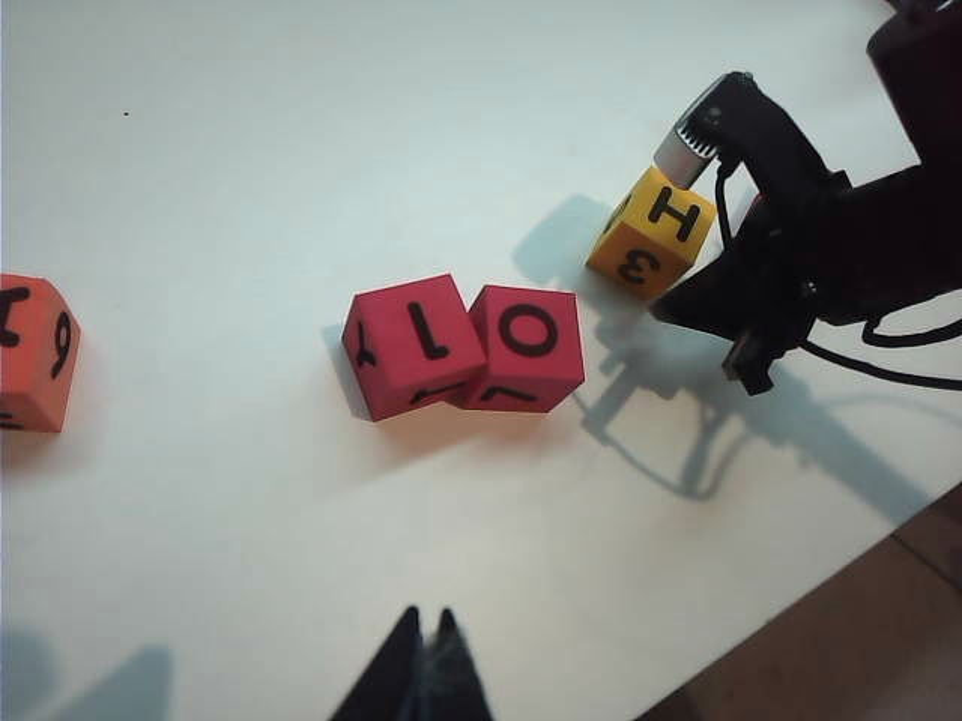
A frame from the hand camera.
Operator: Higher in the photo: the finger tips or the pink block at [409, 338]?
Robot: the pink block at [409, 338]
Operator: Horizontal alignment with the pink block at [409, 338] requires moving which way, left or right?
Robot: left
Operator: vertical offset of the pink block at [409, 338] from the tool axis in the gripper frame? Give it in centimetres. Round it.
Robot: down 7cm
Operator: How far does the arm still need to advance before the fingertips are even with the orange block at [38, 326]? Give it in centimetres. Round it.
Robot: 18cm
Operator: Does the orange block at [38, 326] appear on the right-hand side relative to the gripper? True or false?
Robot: false
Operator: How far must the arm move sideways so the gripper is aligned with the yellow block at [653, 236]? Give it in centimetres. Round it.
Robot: right 10cm
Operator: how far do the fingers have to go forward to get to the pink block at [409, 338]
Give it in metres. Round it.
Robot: 0.22m
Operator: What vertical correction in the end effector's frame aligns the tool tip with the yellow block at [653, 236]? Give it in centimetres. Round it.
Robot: down 5cm
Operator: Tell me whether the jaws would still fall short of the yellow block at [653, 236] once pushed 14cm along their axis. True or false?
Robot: true
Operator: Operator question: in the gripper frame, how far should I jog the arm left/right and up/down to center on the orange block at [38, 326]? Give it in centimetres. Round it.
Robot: left 17cm; down 4cm
